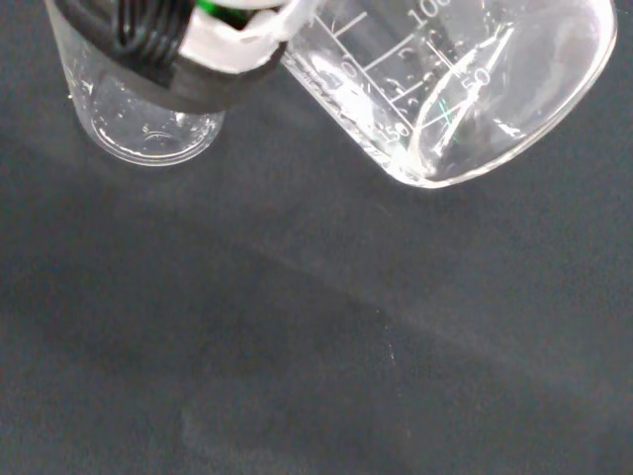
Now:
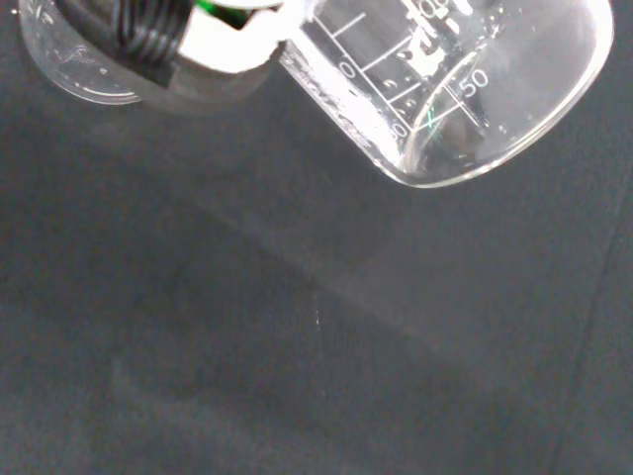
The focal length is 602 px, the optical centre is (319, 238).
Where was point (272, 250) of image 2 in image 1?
[334, 286]
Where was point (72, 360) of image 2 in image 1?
[143, 415]
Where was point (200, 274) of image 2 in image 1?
[262, 317]
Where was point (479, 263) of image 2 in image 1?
[568, 278]
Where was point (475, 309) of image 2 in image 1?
[572, 328]
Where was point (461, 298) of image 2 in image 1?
[553, 317]
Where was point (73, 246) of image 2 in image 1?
[136, 302]
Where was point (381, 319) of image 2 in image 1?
[463, 348]
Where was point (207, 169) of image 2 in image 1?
[259, 214]
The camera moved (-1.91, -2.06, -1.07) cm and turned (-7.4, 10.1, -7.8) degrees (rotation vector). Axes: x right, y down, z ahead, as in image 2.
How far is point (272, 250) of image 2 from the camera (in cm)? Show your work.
Same point in image 1: (334, 286)
Lens distortion: small
Without the rotation = (334, 286) rotated by (7.4, -10.1, 7.8) degrees = (226, 203)
Shift in y = 203 − 250 = -47 px
Pixels from centre = 203 − 238 = -35 px
Depth = (focal length × move down − pixels from centre × move ahead) / shift = (602 × (-2.06) − (-35) × (-1.07)) / (-47) = (-1240.12 − 37.45) / (-47) = -1277.57 / (-47) = 27.2 cm
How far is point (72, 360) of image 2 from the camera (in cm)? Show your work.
Same point in image 1: (143, 415)
Lens distortion: small
Without the rotation = (143, 415) rotated by (7.4, -10.1, 7.8) degrees = (8, 309)
Shift in x = 8 − 72 = -64 px
Pixels from centre = 8 − 319 = -311 px
Depth = (focal length × move right − pixels from centre × move ahead) / shift = (602 × (-1.91) − (-311) × (-1.07)) / (-64) = (-1149.82 − 332.77) / (-64) = -1482.59 / (-64) = 23.2 cm
